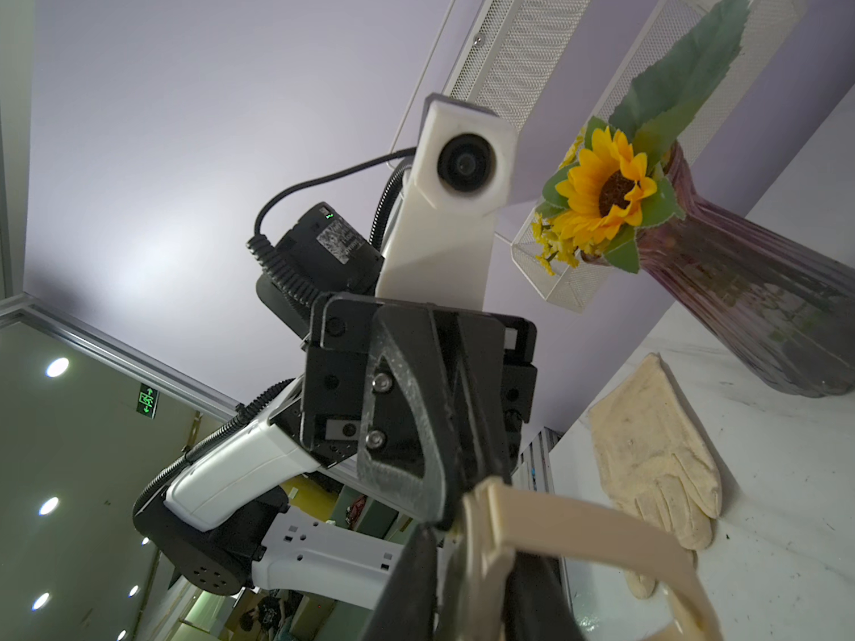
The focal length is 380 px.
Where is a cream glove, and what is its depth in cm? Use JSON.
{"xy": [656, 464], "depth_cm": 41.0}
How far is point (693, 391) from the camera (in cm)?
42.6
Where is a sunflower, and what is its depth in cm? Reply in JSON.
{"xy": [603, 187], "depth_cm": 26.5}
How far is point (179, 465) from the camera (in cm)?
36.4
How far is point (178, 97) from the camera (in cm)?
52.4
